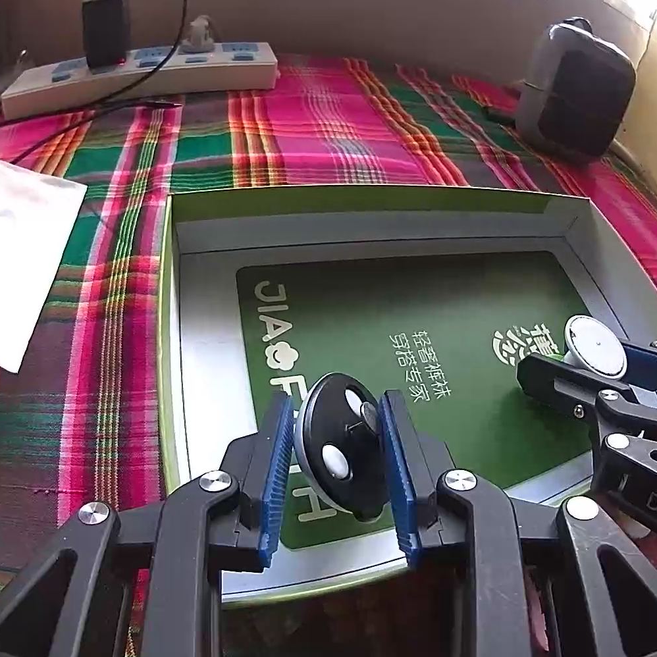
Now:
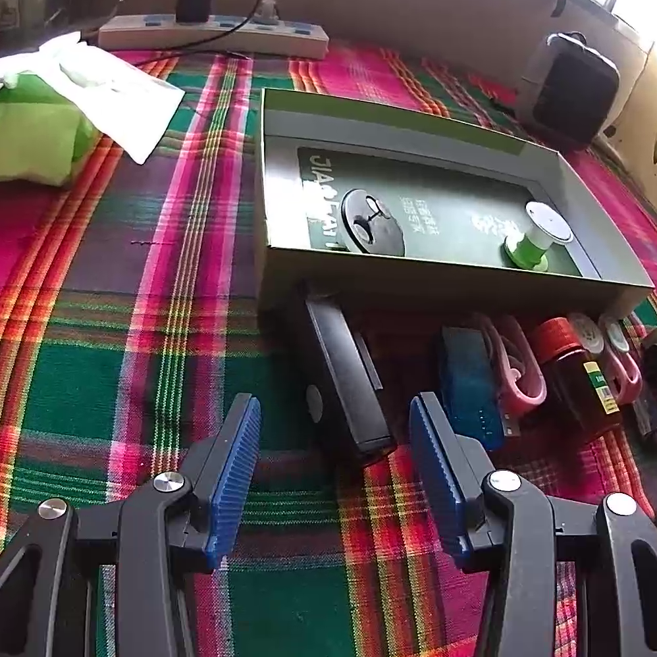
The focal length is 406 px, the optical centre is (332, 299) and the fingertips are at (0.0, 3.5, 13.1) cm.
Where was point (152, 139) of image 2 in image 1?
[35, 299]
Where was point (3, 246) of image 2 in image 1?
out of view
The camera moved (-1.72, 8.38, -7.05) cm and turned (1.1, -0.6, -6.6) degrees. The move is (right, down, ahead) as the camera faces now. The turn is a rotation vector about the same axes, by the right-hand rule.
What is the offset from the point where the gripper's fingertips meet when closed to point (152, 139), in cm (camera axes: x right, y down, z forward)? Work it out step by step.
In image 1: (35, 299)
Lens distortion: too large to triangulate
Depth ≈ 21.1 cm
Right of the camera ≈ -10.7 cm
Down from the camera ≈ -9.5 cm
Offset = (right, down, depth) − fingertips = (-10.7, -9.5, 21.1) − (0.0, 3.5, 13.1) = (-10.7, -13.0, 8.0) cm
Is that point where the fingertips would close? no
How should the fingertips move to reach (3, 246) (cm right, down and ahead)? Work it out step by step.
In image 1: out of view, so can't triangulate
Depth ≈ 15.1 cm
Right of the camera ≈ -16.3 cm
Down from the camera ≈ -2.6 cm
Offset = (right, down, depth) − fingertips = (-16.3, -2.6, 15.1) − (0.0, 3.5, 13.1) = (-16.3, -6.1, 2.0) cm
Is that point where the fingertips would close? no
